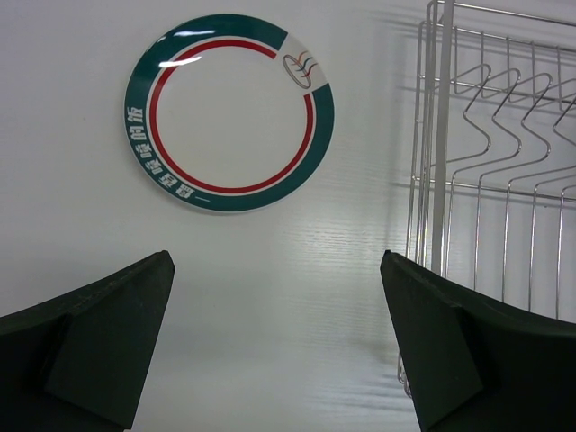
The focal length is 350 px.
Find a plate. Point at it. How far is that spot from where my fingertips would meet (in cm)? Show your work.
Where the fingertips would meet: pixel (275, 260), depth ≈ 14.9 cm
Plate: pixel (229, 103), depth ≈ 35.1 cm
Forward = object depth − fingertip depth = 35.1 − 14.9 = 20.2 cm
Right of the fingertips ≈ -5.5 cm
Down from the fingertips ≈ -13.2 cm
Distance = √(forward² + right² + down²) = √(20.2² + (-5.5)² + (-13.2)²) = 24.7 cm
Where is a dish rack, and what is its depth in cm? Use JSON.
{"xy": [492, 198], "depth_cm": 37.5}
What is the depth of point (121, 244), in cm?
32.8
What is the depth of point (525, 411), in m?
0.06
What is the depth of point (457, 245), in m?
0.36
